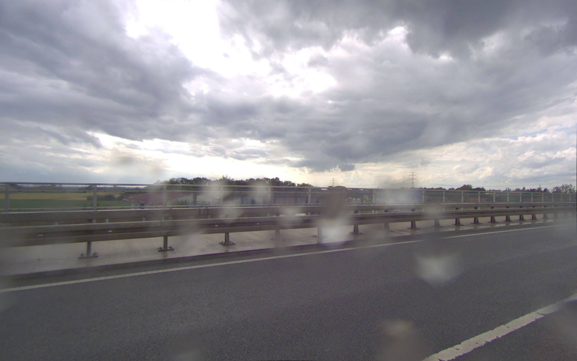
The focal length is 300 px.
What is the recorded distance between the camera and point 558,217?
15.1 m

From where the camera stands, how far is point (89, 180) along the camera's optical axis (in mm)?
8175

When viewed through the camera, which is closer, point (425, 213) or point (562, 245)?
point (562, 245)

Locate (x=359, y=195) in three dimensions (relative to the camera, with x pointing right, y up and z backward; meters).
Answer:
(10.04, -1.85, -43.32)

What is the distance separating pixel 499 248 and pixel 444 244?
1302 millimetres

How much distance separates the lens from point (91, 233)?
5273mm

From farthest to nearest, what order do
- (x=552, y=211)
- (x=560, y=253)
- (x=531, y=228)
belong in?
(x=552, y=211)
(x=531, y=228)
(x=560, y=253)

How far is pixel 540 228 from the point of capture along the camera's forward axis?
1064 cm

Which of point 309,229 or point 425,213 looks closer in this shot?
point 309,229

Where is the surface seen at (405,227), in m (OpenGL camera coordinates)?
(3.72, -1.40, -9.59)

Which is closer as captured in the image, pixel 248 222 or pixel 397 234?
pixel 248 222

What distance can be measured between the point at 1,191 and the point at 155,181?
136 inches

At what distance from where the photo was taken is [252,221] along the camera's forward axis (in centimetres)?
694

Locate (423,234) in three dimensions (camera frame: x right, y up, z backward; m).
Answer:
(3.96, -1.50, -8.83)

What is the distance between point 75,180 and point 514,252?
436 inches

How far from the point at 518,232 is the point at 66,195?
45.8 ft

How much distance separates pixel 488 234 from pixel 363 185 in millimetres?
5291

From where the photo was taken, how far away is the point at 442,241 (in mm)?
7789

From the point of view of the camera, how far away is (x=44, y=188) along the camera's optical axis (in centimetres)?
767

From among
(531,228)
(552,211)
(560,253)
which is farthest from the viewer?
(552,211)

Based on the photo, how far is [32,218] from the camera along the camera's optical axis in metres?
5.06

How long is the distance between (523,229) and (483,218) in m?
2.40

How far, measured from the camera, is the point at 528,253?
21.9 ft
